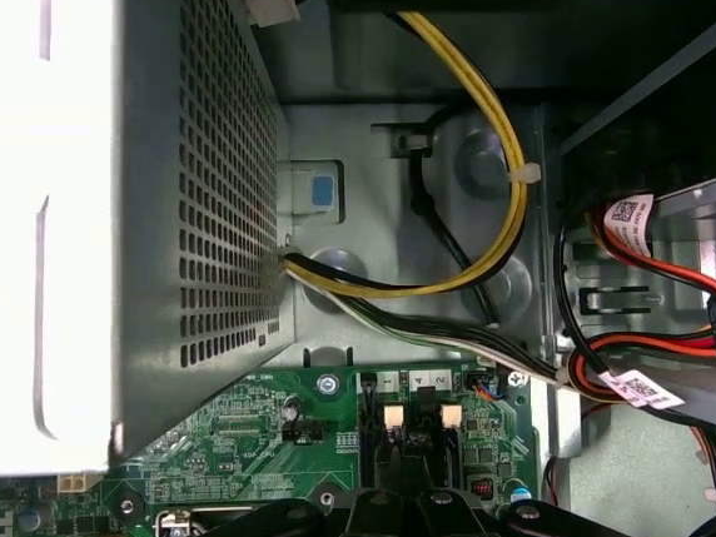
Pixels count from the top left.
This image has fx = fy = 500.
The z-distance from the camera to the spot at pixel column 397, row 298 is 20.2 cm.
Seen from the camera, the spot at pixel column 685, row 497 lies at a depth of 20.7 cm.
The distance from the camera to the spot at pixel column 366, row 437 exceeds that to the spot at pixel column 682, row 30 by 3.6 cm.
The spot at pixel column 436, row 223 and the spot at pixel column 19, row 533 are 19.9 cm apart.
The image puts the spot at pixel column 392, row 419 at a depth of 17.2 cm.
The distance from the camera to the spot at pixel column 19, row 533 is 18.6 cm.
